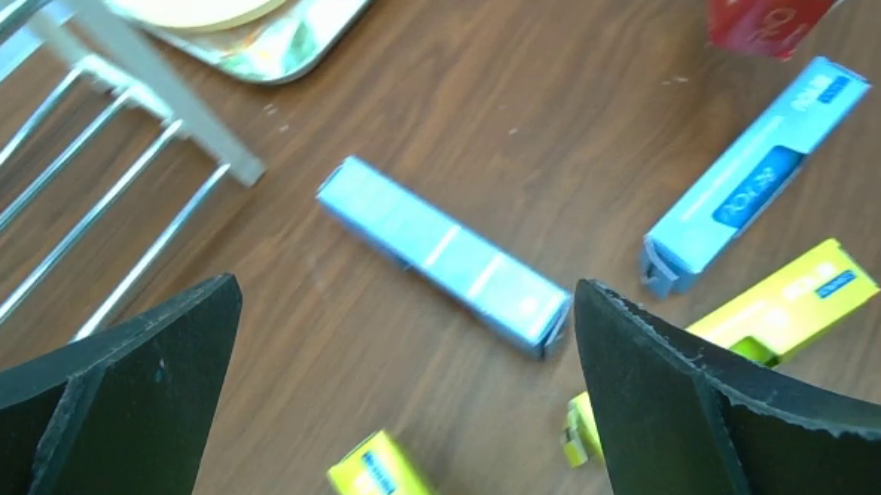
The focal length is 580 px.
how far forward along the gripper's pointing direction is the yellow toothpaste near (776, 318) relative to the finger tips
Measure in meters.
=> 0.06
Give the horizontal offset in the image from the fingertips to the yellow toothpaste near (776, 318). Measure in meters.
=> 0.17 to the right
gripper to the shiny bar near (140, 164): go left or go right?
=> left
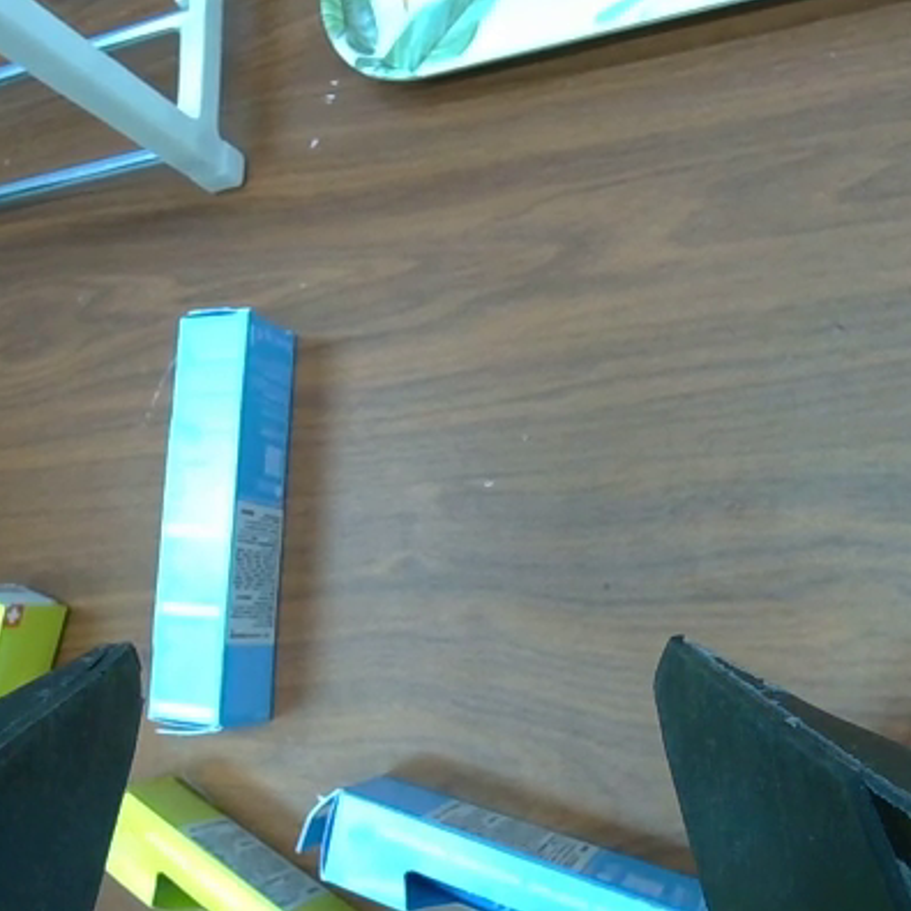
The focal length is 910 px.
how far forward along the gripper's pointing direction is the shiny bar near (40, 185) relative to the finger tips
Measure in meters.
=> 0.31
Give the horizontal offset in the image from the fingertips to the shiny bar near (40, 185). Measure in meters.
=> 0.17 to the left
